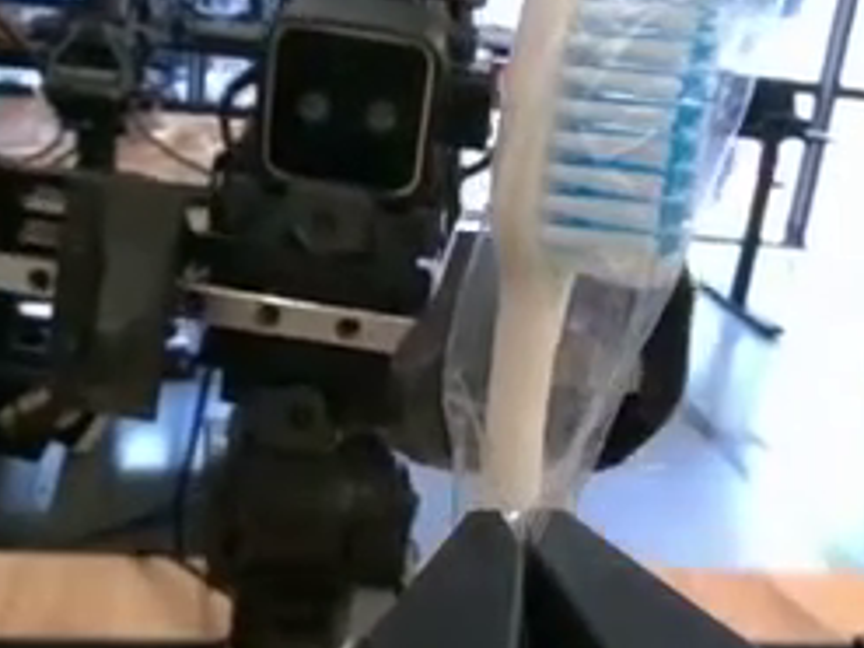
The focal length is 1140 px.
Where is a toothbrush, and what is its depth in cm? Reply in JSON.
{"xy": [613, 71], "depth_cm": 10.7}
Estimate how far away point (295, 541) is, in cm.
45.3
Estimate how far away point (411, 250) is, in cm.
30.3
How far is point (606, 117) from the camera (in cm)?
10.7
